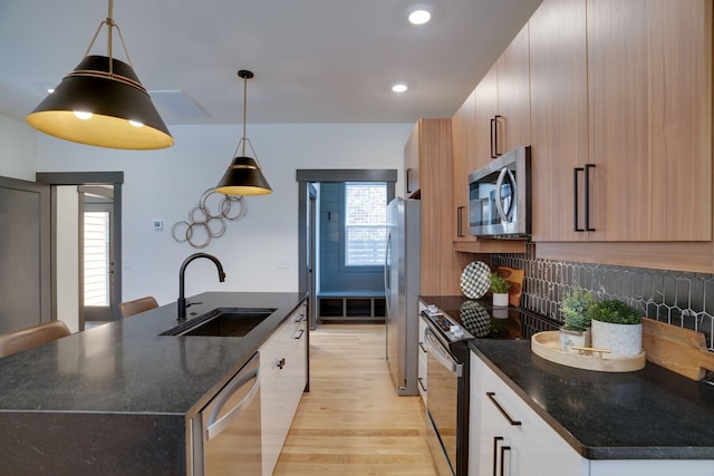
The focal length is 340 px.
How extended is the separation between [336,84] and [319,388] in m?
2.60

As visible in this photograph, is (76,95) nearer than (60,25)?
Yes

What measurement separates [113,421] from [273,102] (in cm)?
301

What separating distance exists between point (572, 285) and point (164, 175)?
4.13m

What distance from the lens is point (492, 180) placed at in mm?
1839

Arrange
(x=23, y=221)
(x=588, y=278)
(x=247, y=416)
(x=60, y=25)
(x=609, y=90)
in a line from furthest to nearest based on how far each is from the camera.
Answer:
(x=23, y=221) > (x=60, y=25) > (x=588, y=278) > (x=247, y=416) > (x=609, y=90)

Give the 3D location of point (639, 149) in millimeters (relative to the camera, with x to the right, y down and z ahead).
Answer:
(750, -234, 890)

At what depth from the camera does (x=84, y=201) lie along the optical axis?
181 inches

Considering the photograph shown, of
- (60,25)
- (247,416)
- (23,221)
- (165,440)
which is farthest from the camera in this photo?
(23,221)

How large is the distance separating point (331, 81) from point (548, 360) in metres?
2.56

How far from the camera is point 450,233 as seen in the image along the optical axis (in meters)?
2.69

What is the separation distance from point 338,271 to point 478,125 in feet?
12.4

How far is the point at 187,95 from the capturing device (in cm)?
312

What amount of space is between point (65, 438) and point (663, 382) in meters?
1.70

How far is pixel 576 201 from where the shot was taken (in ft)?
3.69

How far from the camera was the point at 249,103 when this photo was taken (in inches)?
129

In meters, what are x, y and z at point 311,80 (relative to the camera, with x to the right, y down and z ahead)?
(-0.38, -1.32, 2.82)

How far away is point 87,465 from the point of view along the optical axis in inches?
33.3

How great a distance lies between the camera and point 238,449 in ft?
3.91

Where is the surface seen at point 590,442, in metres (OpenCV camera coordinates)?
(0.52, 0.46, 0.75)

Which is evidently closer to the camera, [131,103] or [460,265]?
[131,103]

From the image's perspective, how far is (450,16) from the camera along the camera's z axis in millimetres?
1986

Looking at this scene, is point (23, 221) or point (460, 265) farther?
point (23, 221)
